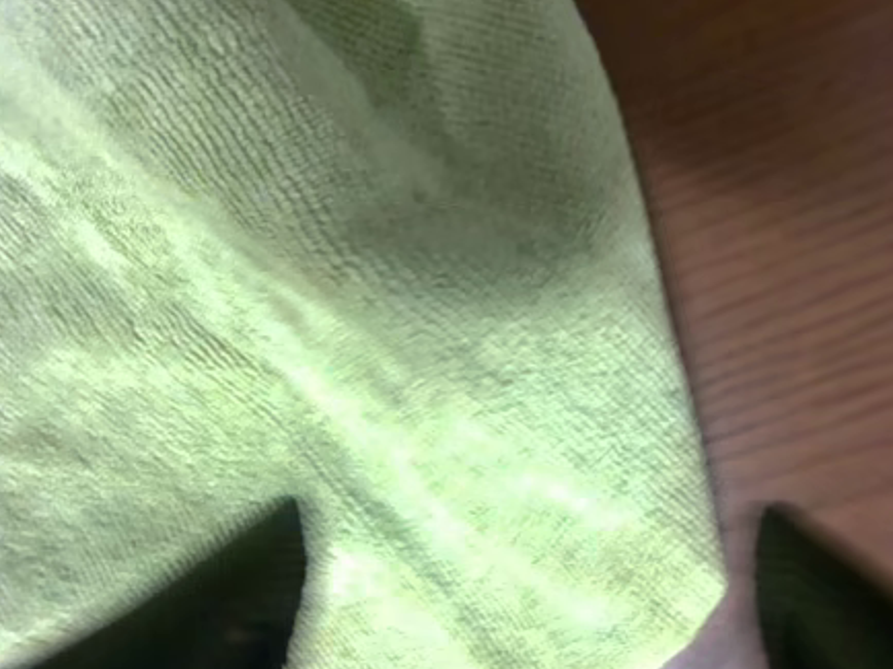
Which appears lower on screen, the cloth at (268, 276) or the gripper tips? The gripper tips
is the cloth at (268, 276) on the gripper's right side No
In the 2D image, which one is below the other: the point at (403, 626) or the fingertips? The point at (403, 626)
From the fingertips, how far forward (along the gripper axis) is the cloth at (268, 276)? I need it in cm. Around 7.5 centimetres
